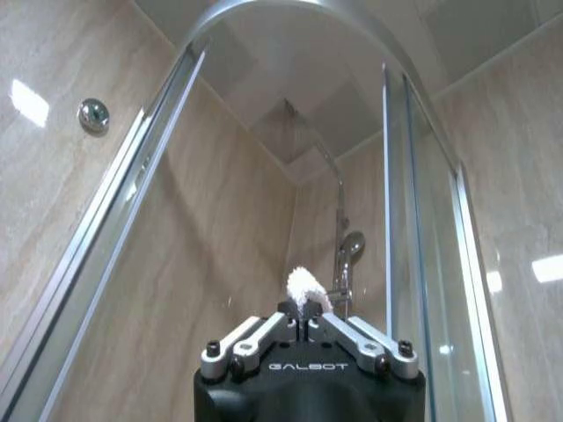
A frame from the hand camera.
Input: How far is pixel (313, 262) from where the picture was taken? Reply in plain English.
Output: Looks like 134.8cm.
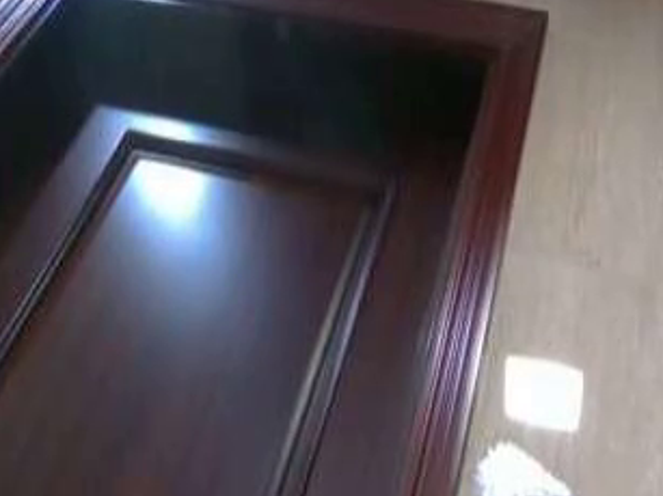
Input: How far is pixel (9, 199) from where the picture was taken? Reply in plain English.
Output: Looks like 112.2cm.
